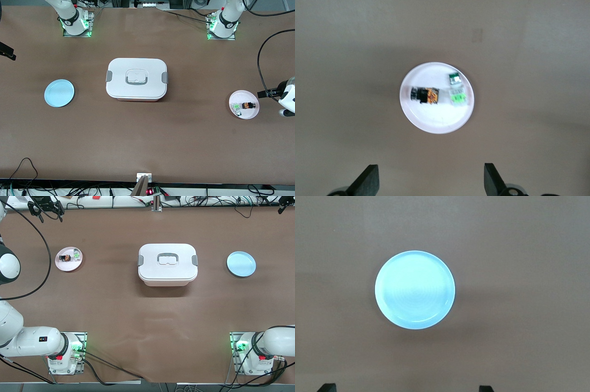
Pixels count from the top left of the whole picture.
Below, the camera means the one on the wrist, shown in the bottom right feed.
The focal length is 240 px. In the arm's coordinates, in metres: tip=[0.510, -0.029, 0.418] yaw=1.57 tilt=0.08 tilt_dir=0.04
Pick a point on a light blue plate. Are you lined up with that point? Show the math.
Light blue plate: at (416, 290)
Spot straight below the gripper: (418, 293)
Error right in the picture ≈ -0.006 m
Error up in the picture ≈ 0.008 m
Picture right, in the arm's axes = (cos(yaw), sin(yaw)) = (cos(1.57), sin(1.57)) = (0.001, 1.000)
Picture up, in the arm's axes = (-sin(yaw), cos(yaw)) = (-1.000, 0.001)
Move = error right × picture right + error up × picture up = -0.006 × (0.001, 1.000) + 0.008 × (-1.000, 0.001) = (-0.008, -0.006) m
Target = tip + move = (0.510, -0.029) + (-0.008, -0.006) = (0.502, -0.035) m
Distance to move = √((-0.008)² + (-0.006)²) = 0.010 m
Lined up (within 0.02 m)? 0.010 < 0.02, so yes
